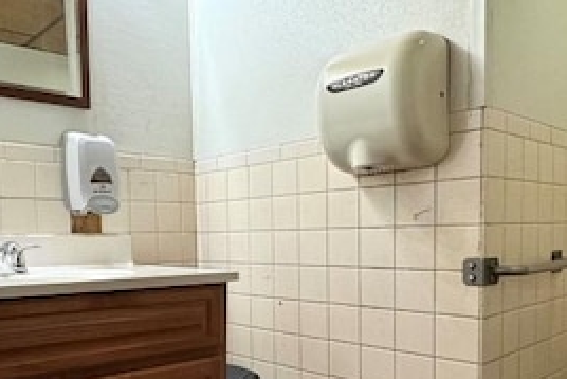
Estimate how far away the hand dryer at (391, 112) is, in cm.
124.3
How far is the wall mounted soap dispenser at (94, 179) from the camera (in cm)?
163.2
